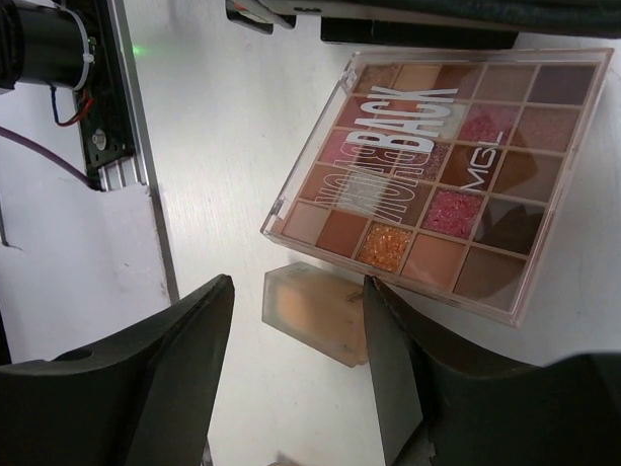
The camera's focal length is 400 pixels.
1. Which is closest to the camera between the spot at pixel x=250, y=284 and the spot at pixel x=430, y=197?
the spot at pixel x=430, y=197
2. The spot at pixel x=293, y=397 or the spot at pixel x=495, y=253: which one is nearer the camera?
the spot at pixel x=495, y=253
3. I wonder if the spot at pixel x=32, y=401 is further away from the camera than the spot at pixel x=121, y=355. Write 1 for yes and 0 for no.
0
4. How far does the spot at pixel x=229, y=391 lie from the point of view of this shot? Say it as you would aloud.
three hundred fifteen millimetres
